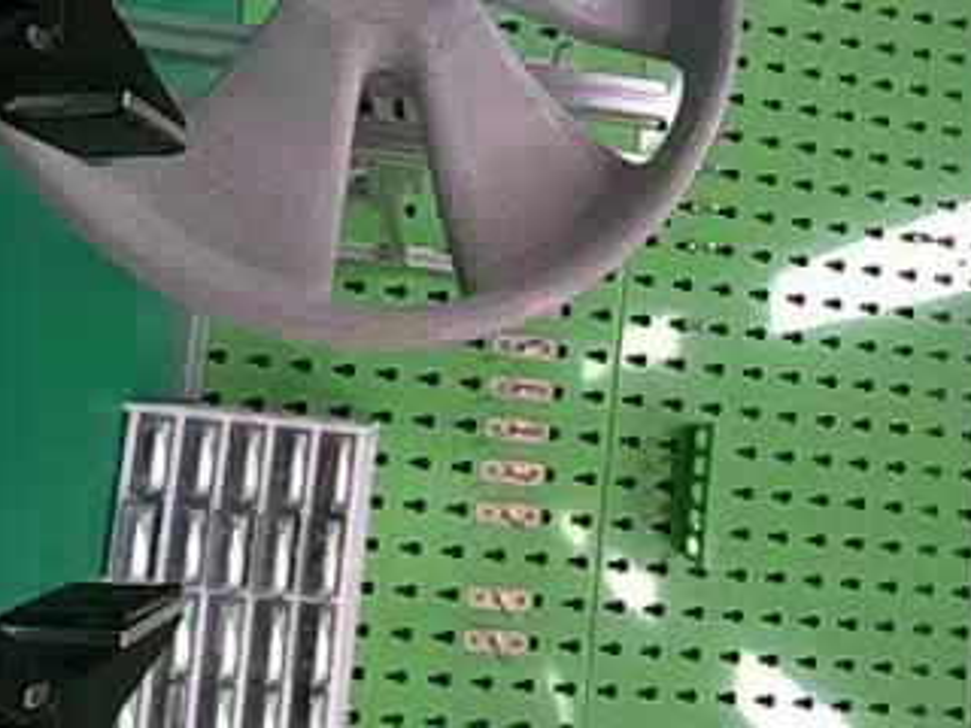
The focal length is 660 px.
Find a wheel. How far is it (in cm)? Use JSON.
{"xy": [213, 219], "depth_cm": 24.2}
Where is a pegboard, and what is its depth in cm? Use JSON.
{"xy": [790, 326], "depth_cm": 83.0}
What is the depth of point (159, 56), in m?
0.38
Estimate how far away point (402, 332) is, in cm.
23.2
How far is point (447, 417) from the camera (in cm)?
78.6
